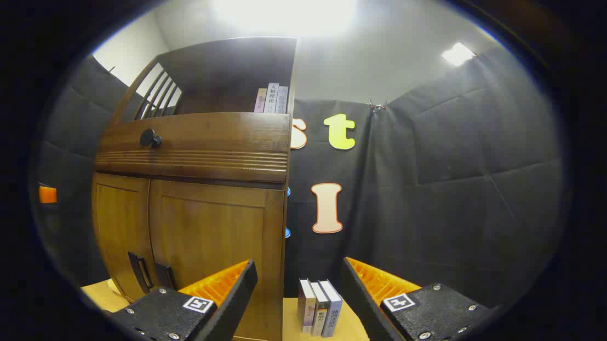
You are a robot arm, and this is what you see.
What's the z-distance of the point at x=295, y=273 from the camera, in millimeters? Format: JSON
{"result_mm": 912}
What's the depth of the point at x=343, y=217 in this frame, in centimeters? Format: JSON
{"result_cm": 98}
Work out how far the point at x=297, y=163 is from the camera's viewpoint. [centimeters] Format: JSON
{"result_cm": 106}
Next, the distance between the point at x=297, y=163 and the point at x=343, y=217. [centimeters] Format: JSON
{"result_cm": 46}
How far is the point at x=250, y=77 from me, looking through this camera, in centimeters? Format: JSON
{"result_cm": 61}
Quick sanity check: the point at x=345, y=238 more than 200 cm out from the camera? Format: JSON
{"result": false}
